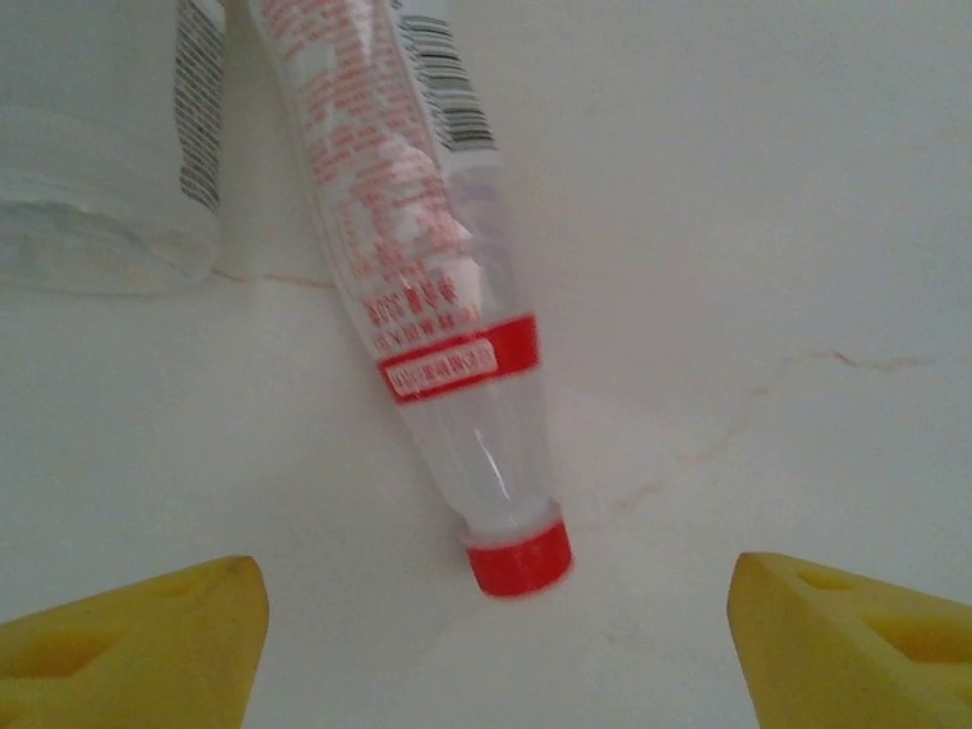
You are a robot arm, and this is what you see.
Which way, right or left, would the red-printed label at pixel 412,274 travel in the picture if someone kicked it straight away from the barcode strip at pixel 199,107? Right.
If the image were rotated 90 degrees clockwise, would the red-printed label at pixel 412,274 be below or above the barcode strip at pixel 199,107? Below.
